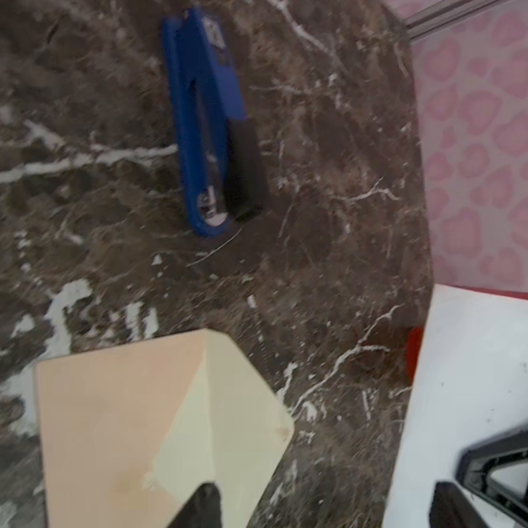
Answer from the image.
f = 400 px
**Give your best guess for how wide the blue stapler at (221, 167) is.**
About 57 mm

**Looking at this photo, what's the depth of the blue stapler at (221, 167)?**
About 288 mm

